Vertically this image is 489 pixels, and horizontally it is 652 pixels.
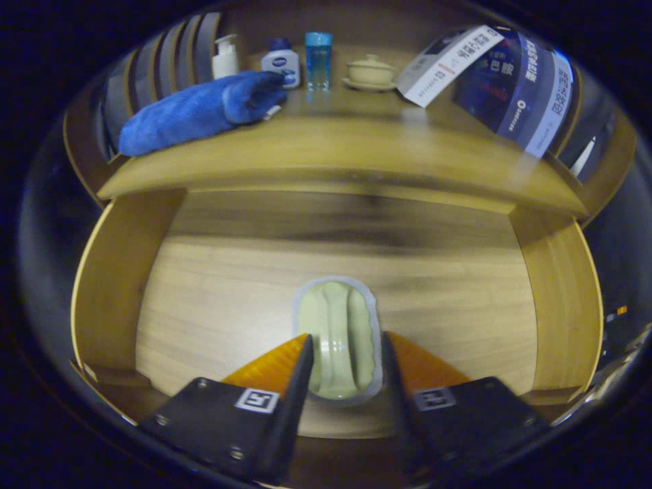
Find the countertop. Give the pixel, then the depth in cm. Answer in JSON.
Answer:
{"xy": [345, 153], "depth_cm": 13.6}

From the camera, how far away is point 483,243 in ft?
0.759

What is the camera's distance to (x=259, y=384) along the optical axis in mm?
79

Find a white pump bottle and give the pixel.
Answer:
(225, 58)

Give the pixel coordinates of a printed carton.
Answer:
(500, 78)

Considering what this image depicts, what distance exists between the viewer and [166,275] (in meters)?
0.221

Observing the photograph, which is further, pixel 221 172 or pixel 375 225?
pixel 375 225

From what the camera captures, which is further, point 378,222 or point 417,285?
point 378,222

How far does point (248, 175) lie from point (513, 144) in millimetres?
308

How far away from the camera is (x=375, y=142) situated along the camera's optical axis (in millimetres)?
146

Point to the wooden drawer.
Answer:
(114, 272)

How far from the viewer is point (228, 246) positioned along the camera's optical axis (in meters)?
0.241

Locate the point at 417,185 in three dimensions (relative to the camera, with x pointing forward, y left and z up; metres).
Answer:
(0.126, -0.056, 0.043)

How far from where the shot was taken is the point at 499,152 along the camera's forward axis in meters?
0.156

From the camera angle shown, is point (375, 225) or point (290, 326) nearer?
point (290, 326)

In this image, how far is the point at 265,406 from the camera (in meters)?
0.058

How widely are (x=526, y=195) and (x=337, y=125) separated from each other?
17.1cm

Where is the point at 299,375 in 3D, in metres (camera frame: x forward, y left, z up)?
(0.092, 0.015, -0.074)

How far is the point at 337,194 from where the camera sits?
0.282m

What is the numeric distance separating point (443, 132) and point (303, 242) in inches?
7.76

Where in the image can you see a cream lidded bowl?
(371, 72)

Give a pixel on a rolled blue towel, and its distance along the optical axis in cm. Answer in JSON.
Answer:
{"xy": [202, 111], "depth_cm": 12.8}

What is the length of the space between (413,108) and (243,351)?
36.5cm
